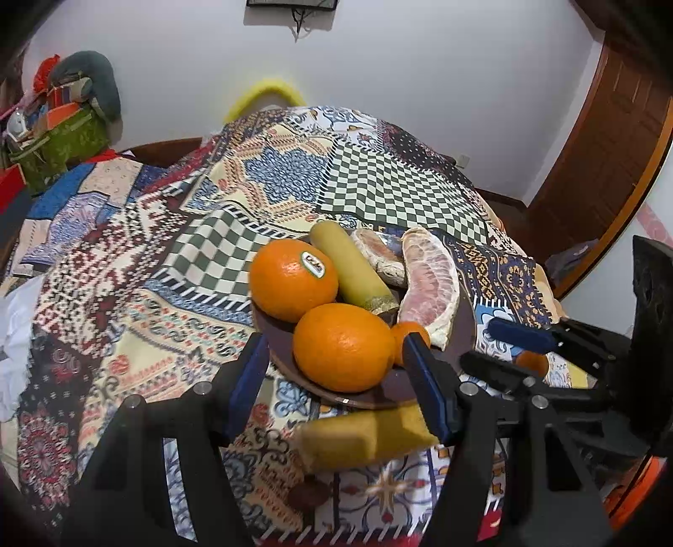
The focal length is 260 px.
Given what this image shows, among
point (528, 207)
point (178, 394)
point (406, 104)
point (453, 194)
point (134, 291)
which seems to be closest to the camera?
point (178, 394)

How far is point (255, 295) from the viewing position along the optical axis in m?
0.17

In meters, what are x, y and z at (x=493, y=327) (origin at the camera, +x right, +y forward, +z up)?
(0.115, 0.163, -0.041)

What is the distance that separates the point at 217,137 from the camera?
0.45 m

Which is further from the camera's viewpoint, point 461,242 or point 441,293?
point 461,242

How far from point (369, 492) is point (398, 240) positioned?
24.0 cm

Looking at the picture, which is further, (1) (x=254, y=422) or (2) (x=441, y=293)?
(2) (x=441, y=293)

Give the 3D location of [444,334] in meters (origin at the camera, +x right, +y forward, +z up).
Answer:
(0.087, 0.191, -0.050)

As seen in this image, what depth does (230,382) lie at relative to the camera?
0.08m

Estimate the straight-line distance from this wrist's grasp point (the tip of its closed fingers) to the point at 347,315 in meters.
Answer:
0.02

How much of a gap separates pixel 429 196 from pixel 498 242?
14.0 cm

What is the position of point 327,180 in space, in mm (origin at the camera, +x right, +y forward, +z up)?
(-15, 359, 132)

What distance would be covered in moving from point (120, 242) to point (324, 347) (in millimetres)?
231

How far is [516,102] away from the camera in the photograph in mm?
1107

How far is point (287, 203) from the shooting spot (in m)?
0.31

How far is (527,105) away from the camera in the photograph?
1.11 m

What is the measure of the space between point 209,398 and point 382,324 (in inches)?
4.39

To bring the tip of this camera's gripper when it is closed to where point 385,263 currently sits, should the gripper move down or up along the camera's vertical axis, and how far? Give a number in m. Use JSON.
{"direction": "up", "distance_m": 0.042}

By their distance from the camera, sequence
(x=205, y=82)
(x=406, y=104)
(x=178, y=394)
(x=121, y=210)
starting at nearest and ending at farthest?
(x=178, y=394) < (x=121, y=210) < (x=205, y=82) < (x=406, y=104)

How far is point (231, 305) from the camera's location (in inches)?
7.53

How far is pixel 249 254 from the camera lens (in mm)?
239

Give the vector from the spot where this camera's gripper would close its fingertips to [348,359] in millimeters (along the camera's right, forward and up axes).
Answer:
(6, 1, -11)

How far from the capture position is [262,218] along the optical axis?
281mm

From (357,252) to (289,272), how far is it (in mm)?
84

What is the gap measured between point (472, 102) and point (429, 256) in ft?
5.04

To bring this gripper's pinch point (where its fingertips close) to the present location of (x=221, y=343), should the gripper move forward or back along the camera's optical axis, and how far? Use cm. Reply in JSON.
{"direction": "forward", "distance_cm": 3.7}

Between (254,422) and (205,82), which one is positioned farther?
(205,82)
